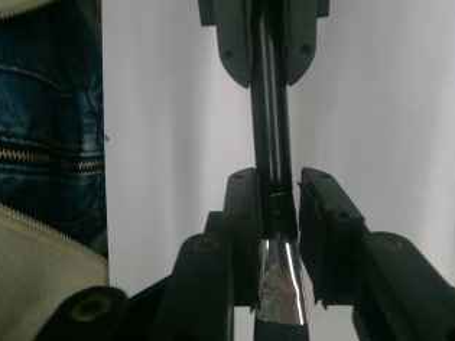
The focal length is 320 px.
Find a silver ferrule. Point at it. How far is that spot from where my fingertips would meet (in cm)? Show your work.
Where the fingertips would meet: pixel (275, 191), depth ≈ 11.2 cm
Silver ferrule: pixel (282, 308), depth ≈ 8.8 cm
Forward = object depth - fingertip depth = 8.8 - 11.2 = -2.4 cm
Right of the fingertips ≈ 0.0 cm
Down from the fingertips ≈ 3.2 cm
Total distance = sqrt(forward^2 + right^2 + down^2) = sqrt((-2.4)^2 + 0.0^2 + 3.2^2) = 4.0 cm
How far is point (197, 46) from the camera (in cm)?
18.4
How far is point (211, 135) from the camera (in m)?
0.19
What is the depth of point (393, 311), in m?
0.05
